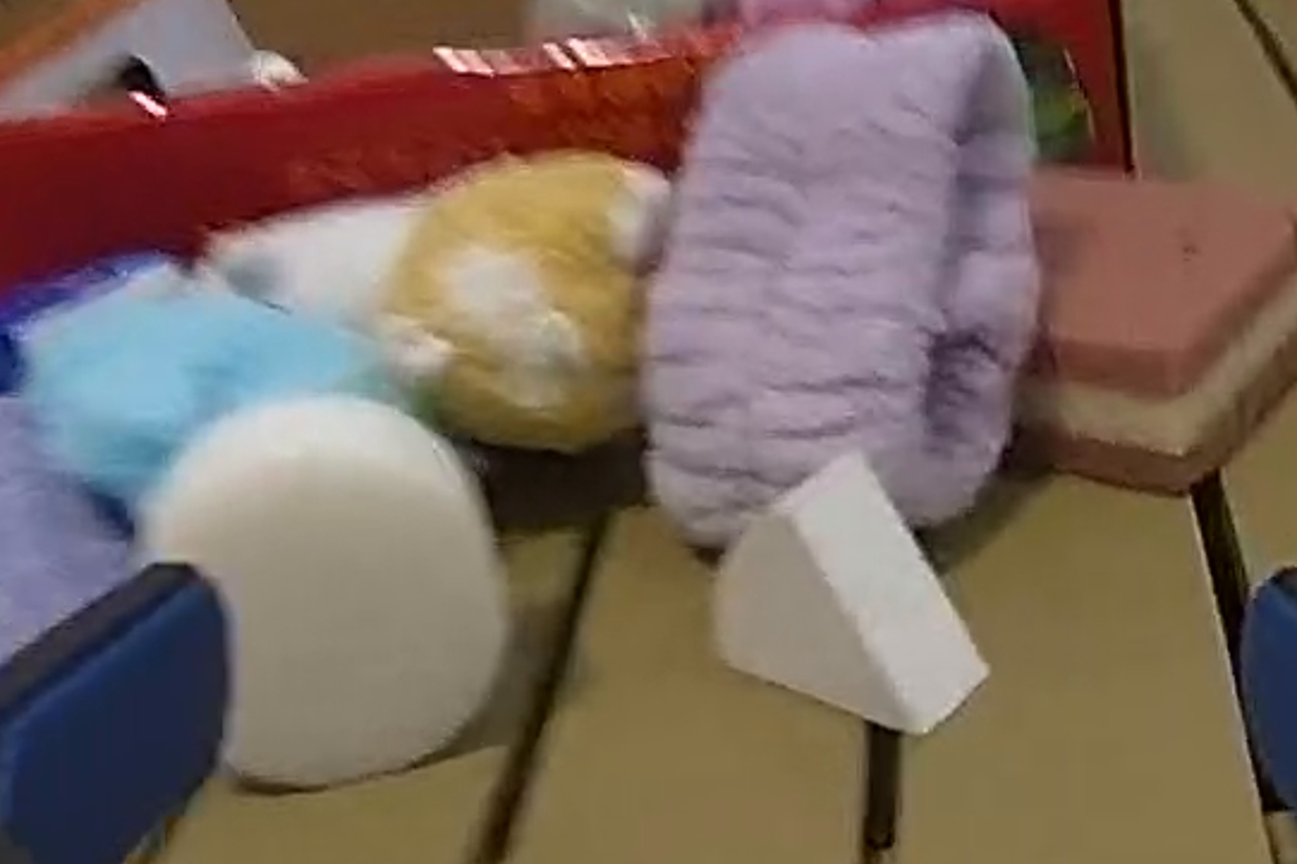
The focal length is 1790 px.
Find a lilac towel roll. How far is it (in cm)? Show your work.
Location: (850, 300)
Edge pixels: (651, 288), (1036, 270)
Apparent size = √((1036 − 651)² + (288 − 270)²) = 385 px
Real size ≈ 6.9 cm
Depth = focal length × real size ÷ apparent size = 1790 × 6.9 ÷ 385 = 32.1 cm
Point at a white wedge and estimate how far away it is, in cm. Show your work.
Location: (850, 611)
Edge pixels: (766, 513), (905, 737)
Apparent size = √((905 − 766)² + (737 − 513)²) = 264 px
Real size ≈ 4.1 cm
Depth = focal length × real size ÷ apparent size = 1790 × 4.1 ÷ 264 = 27.8 cm
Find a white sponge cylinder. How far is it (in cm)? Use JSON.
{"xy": [336, 587], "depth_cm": 26.6}
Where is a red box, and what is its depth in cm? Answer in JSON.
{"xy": [360, 149], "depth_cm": 43.3}
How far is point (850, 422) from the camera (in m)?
0.292
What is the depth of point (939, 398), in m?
0.310
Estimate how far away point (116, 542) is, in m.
0.311
